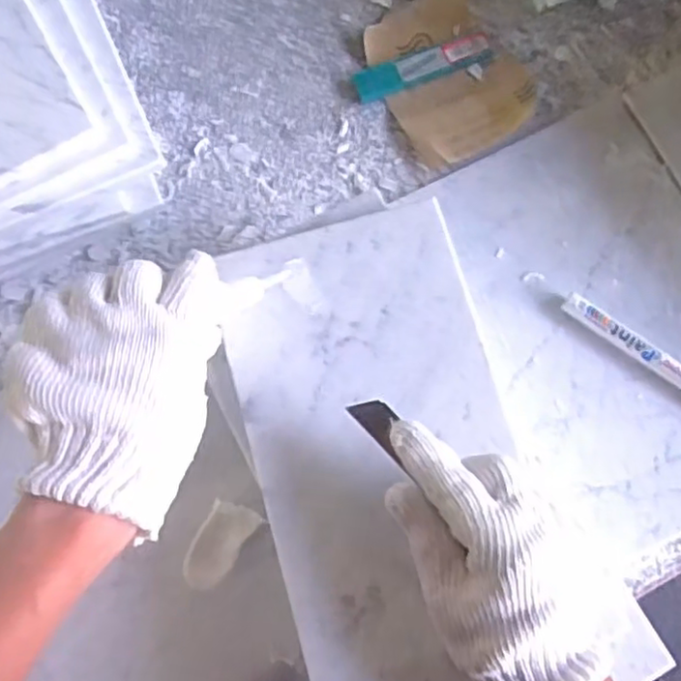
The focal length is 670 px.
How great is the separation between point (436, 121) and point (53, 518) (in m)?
0.40

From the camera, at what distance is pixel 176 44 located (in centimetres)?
55.9

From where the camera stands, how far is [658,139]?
1.725 ft

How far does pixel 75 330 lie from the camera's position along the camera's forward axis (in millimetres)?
321

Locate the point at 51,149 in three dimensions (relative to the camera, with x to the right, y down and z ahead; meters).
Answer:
(-0.195, -0.129, 0.452)

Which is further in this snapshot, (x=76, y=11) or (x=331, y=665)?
(x=76, y=11)

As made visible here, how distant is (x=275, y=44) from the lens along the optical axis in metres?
0.56

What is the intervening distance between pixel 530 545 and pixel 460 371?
117 millimetres

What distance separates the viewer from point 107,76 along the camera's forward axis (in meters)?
0.48

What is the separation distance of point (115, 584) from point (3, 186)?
0.918 feet

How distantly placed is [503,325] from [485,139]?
0.494 feet

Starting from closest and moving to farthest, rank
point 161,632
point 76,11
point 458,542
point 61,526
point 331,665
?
1. point 61,526
2. point 458,542
3. point 331,665
4. point 161,632
5. point 76,11

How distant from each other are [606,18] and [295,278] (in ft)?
1.21

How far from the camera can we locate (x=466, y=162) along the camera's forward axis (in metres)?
0.52

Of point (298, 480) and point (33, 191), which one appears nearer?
point (298, 480)

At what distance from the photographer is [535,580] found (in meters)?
0.32

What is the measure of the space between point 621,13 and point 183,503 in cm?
52.6

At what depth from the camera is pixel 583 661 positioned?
12.65 inches

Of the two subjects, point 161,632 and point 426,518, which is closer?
point 426,518

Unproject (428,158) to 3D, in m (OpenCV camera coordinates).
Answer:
(0.068, -0.142, 0.523)

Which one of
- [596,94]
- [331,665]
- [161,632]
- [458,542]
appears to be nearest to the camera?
[458,542]

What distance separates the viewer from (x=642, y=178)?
52.0 centimetres

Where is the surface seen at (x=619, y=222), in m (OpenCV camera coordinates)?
(0.212, -0.090, 0.510)
